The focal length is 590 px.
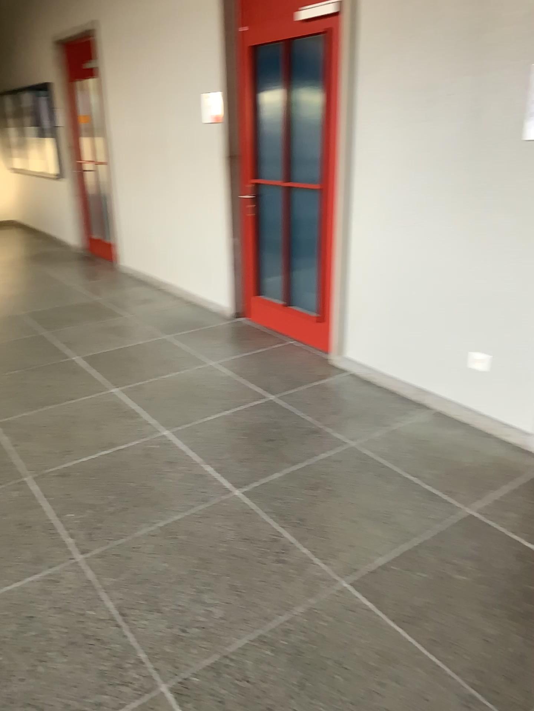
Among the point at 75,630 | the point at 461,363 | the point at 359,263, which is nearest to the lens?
the point at 75,630

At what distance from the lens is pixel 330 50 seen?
11.3ft

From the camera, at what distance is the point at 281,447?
2.92 meters

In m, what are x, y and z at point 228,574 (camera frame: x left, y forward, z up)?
(0.14, 2.09, -0.78)

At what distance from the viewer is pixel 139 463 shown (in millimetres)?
2785

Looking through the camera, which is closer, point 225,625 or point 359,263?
point 225,625

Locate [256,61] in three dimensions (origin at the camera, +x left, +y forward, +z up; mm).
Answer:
(84, 4102, 2021)

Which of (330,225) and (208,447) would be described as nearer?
(208,447)

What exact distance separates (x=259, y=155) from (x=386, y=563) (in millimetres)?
3134

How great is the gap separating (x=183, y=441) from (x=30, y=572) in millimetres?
1013

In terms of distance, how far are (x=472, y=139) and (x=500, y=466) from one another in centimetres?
154

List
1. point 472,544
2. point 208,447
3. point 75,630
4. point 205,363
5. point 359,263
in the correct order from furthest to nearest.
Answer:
point 205,363 → point 359,263 → point 208,447 → point 472,544 → point 75,630

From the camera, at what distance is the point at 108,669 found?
1730mm

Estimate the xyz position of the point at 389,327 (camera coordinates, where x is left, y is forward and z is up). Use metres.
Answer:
(-0.72, 3.52, 0.15)

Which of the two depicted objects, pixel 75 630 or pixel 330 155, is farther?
pixel 330 155

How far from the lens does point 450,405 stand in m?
3.23

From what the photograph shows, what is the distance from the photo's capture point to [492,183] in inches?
109

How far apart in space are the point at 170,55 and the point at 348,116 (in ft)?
6.84

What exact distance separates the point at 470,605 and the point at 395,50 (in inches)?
104

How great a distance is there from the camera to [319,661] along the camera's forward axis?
1.75 meters

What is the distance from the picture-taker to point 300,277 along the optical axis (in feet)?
13.8

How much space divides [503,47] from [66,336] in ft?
11.1

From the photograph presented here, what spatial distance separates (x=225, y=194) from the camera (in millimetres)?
4695
